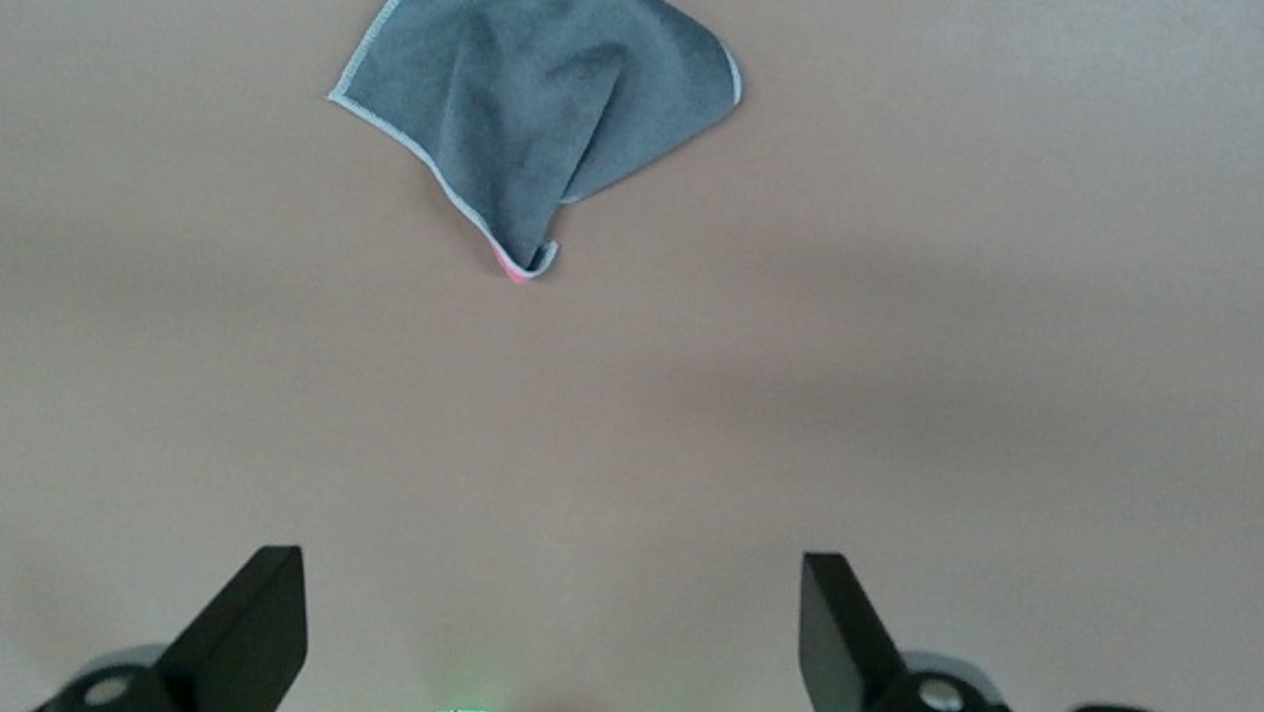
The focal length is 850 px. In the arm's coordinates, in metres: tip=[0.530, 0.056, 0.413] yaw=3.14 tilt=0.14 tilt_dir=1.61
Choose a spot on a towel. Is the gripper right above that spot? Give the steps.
Towel: at (535, 119)
Where the gripper would land: (590, 194)
Offset right in the image ≈ -0.034 m
Offset up in the image ≈ 0.051 m
Image right, in the arm's axes = (cos(yaw), sin(yaw)) = (cos(3.14), sin(3.14)) = (-1.000, 0.002)
Image up, in the arm's axes = (-sin(yaw), cos(yaw)) = (-0.002, -1.000)
Move = offset right × image right + offset up × image up = -0.034 × (-1.000, 0.002) + 0.051 × (-0.002, -1.000) = (0.034, -0.051) m
Target = tip + move = (0.530, 0.056) + (0.034, -0.051) = (0.564, 0.005) m
Length of the move = √(0.034² + (-0.051)²) = 0.061 m
Lined up (within 0.02 m)? 0.061 ≥ 0.02, so no
